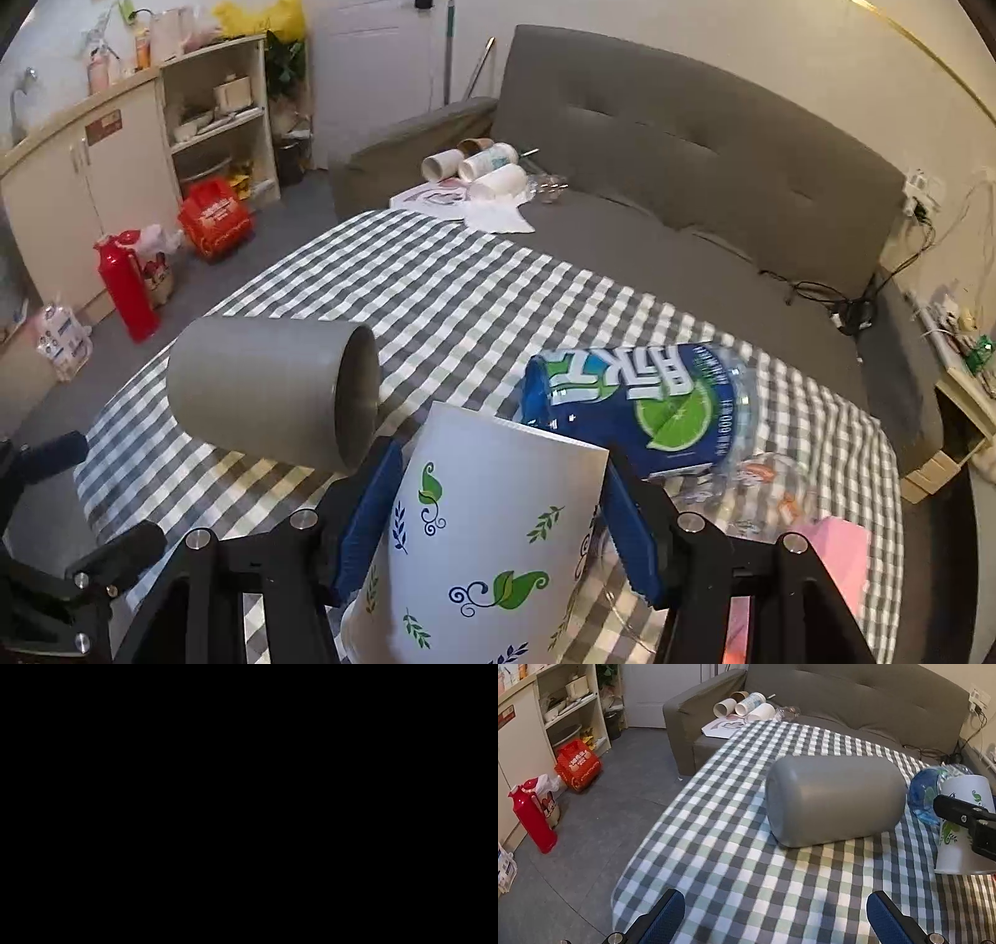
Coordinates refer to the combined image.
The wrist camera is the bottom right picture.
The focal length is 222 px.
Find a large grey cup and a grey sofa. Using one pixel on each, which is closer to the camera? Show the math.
Large grey cup: at (834, 798), depth: about 14.2 cm
Grey sofa: at (856, 690), depth: about 85.6 cm
Comparison: 14.2 < 85.6
Answer: large grey cup
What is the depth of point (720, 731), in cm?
76.4
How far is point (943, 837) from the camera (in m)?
0.135
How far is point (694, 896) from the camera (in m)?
0.142
